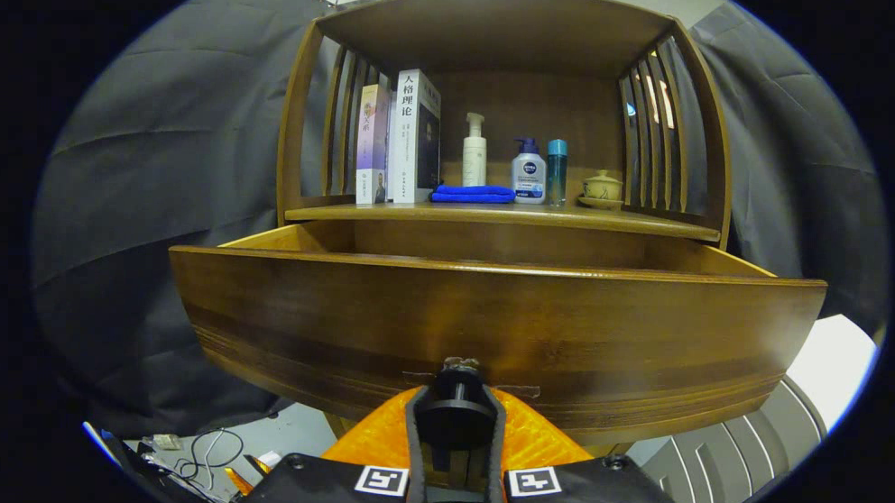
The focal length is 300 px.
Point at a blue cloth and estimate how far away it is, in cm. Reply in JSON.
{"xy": [449, 193], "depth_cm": 46.0}
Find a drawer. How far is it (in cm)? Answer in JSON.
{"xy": [641, 333], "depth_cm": 13.6}
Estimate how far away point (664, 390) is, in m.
0.147
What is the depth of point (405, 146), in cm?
40.5
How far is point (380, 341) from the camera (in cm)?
15.6
